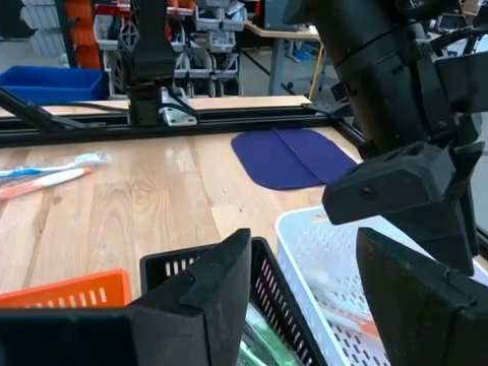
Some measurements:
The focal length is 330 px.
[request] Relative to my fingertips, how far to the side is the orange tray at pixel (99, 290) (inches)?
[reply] 5.7 in to the left
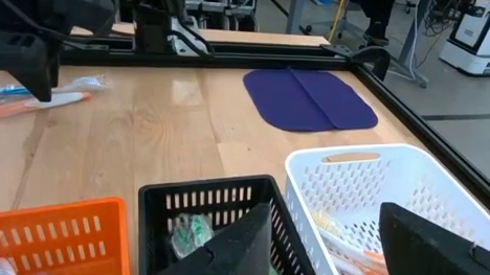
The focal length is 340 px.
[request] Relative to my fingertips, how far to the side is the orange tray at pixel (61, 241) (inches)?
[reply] 7.0 in to the left
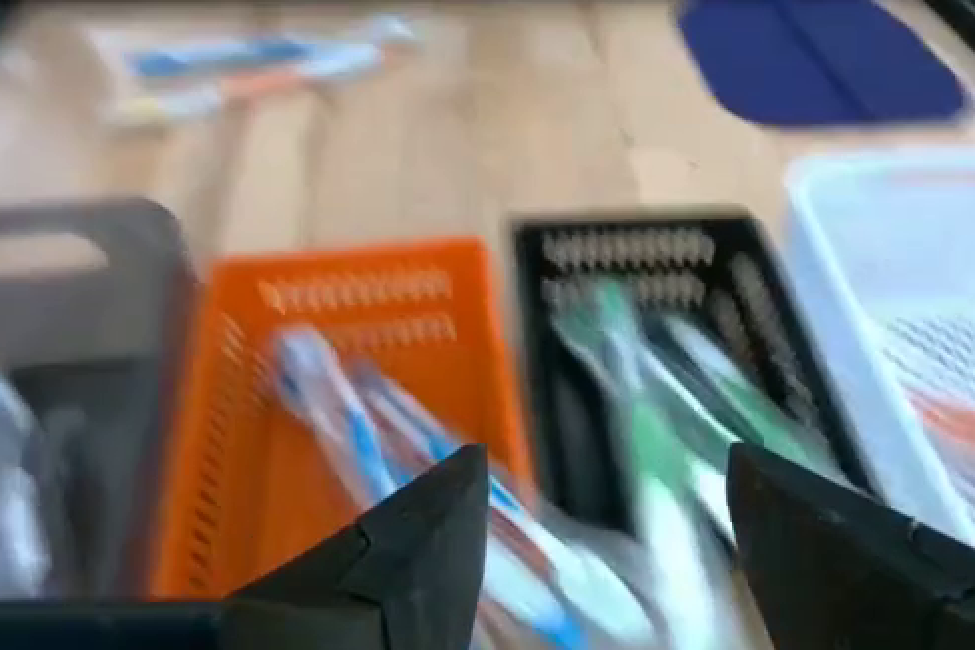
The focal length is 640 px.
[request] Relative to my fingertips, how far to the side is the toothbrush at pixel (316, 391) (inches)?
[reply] 4.0 in to the left
